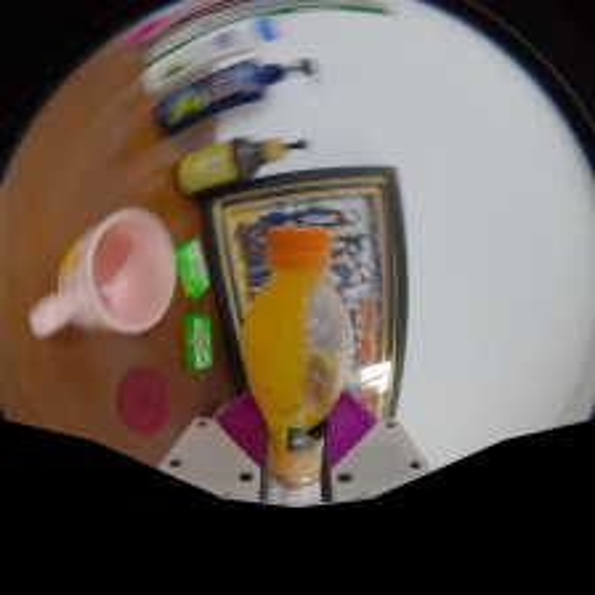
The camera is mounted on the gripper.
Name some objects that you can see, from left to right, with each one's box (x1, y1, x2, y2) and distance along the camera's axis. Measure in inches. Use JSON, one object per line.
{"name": "red round coaster", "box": [117, 369, 170, 436], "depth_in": 8.4}
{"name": "green wrapped candy", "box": [175, 239, 210, 300], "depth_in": 12.6}
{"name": "green wrapped candy", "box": [183, 313, 212, 372], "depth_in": 12.6}
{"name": "framed group photo", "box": [207, 167, 406, 420], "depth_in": 14.9}

